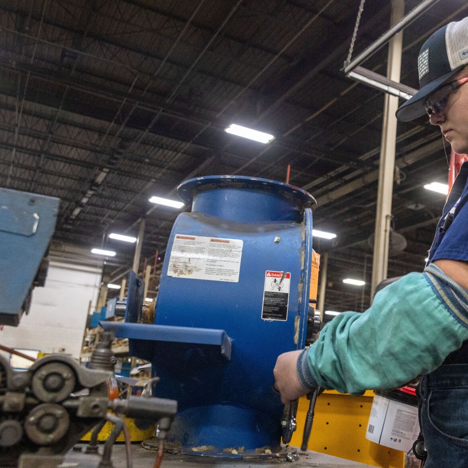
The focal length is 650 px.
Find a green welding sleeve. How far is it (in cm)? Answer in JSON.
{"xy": [391, 336], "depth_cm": 108.3}
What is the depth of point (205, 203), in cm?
192.3
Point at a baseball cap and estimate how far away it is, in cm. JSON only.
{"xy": [454, 55], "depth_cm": 126.7}
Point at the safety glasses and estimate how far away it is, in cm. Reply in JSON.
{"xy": [445, 94], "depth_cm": 129.4}
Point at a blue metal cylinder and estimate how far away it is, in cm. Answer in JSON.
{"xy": [234, 310], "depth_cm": 168.4}
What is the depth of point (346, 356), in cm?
113.4
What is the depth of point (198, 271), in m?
1.72
